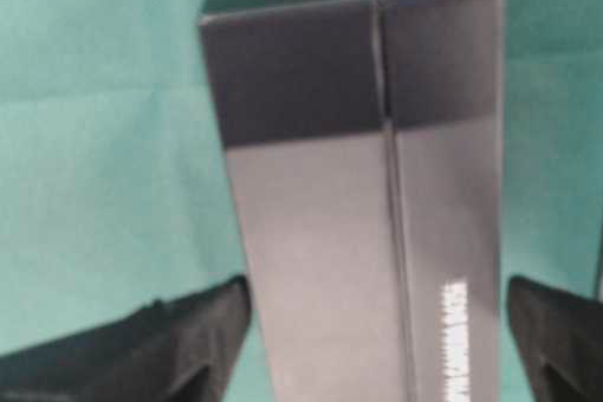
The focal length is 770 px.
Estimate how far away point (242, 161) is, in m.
0.142
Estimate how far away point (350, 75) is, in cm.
13.5
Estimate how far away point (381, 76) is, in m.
0.135
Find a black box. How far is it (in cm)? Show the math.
Pixel: (365, 259)
Edge pixels: (246, 256), (499, 256)
Apparent size = 499 - 246 = 253 px
Actual size ~ 5.2 cm
Depth = focal length * actual size / apparent size = 770 * 5.2 / 253 = 15.8 cm
